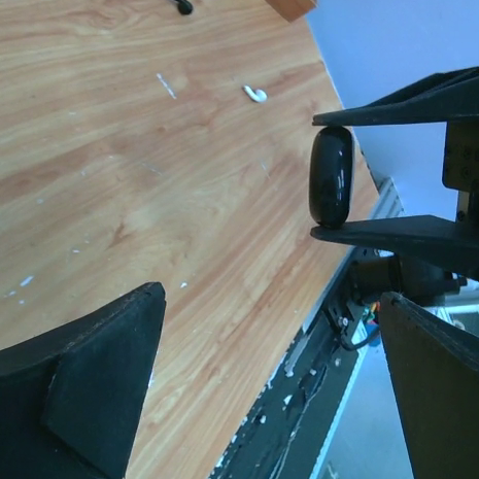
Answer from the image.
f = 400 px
Q: From the tips of the fingers, how far forward along the approach axis is the white earbud?
A: approximately 0.367 meters
Q: For the white earbud, what's the left/right correction for the gripper?
A: left: 0.022 meters
